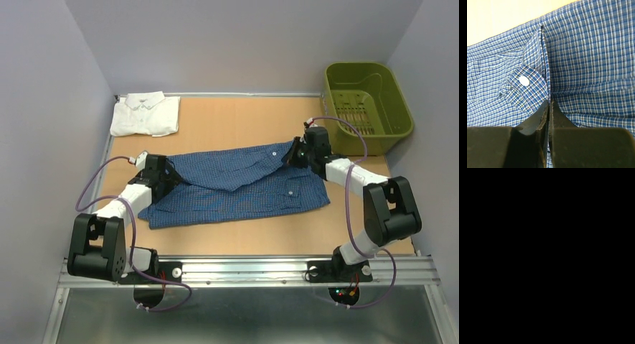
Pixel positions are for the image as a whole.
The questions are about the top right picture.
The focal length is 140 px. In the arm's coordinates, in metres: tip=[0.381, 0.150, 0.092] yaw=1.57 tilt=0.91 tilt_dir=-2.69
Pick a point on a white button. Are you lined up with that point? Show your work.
White button: at (523, 80)
Spot straight below the gripper: (569, 96)
Gap right in the image ≈ -0.055 m
Gap up in the image ≈ 0.022 m
Image right, in the arm's axes = (cos(yaw), sin(yaw)) = (cos(1.57), sin(1.57)) = (0.001, 1.000)
Image up, in the arm's axes = (-sin(yaw), cos(yaw)) = (-1.000, 0.001)
Move = gap right · image right + gap up · image up = -0.055 · (0.001, 1.000) + 0.022 · (-1.000, 0.001) = (-0.022, -0.055) m
Goal = tip + move = (0.381, 0.150) + (-0.022, -0.055) = (0.359, 0.095) m
Length of the move = √((-0.022)² + (-0.055)²) = 0.059 m
Lined up (within 0.02 m)? 0.059 ≥ 0.02, so no
